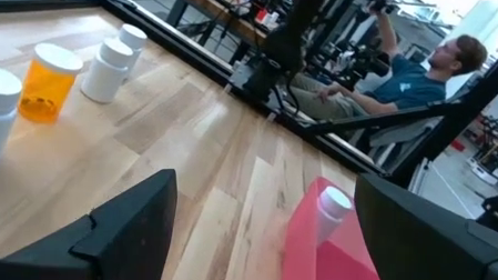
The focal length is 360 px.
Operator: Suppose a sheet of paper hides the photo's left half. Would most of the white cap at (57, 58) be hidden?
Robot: yes
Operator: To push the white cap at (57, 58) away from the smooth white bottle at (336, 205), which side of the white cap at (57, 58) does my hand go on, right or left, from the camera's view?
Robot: right
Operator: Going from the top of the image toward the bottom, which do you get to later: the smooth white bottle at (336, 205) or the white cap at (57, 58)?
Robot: the smooth white bottle
